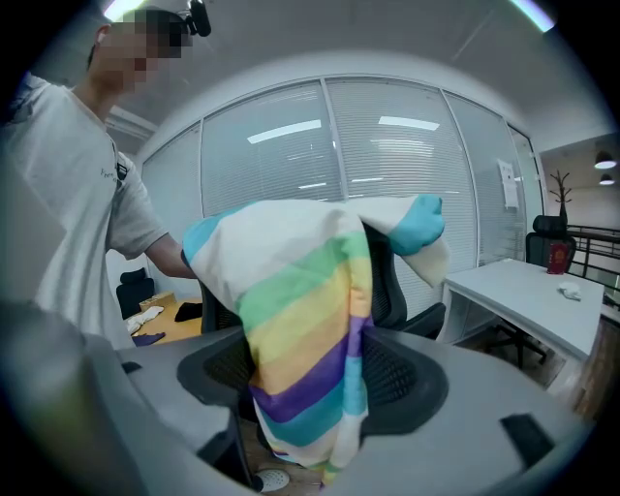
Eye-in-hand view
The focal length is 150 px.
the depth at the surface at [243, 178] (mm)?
Roughly 893 millimeters.
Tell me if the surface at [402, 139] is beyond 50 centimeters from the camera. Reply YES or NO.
YES
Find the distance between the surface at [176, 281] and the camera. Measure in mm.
It's about 1095 millimeters away.
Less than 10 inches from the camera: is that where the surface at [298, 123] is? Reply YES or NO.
NO
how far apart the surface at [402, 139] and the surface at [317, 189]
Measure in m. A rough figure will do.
I get 0.69 meters.
